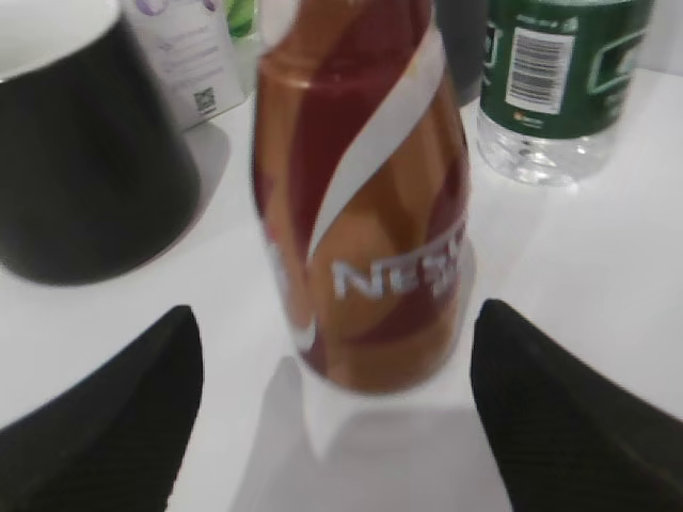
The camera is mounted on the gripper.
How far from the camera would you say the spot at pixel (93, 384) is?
8.6 centimetres.
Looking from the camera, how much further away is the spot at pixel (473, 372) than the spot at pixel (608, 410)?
4.4 centimetres.
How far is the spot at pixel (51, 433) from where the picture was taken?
7.3 centimetres.
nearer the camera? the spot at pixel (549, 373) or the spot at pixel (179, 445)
The spot at pixel (549, 373).
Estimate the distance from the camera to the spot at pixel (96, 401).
8.1 centimetres.
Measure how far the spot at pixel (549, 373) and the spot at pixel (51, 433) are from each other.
7.5 centimetres.
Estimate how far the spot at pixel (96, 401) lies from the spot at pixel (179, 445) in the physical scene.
3.2 centimetres.
